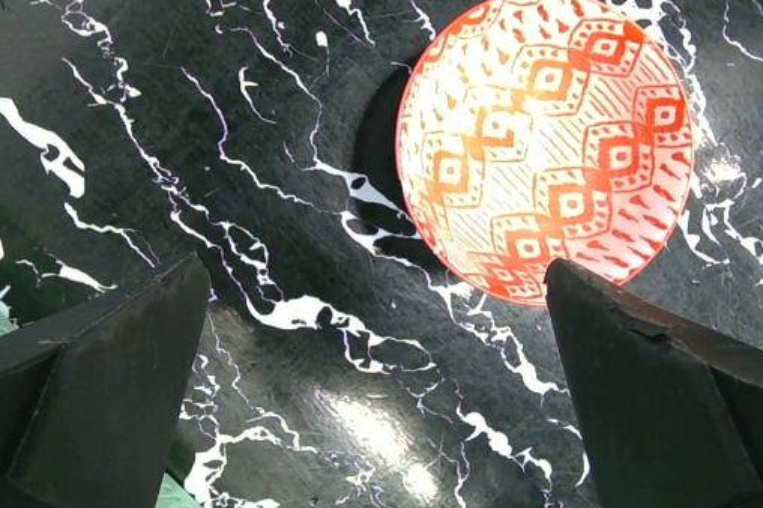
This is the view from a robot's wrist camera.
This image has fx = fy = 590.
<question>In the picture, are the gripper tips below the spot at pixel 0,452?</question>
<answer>no</answer>
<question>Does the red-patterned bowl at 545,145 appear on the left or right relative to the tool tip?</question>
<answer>right</answer>
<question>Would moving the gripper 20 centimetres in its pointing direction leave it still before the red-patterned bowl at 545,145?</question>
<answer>no</answer>
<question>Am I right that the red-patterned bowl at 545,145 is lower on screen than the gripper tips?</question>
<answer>no</answer>
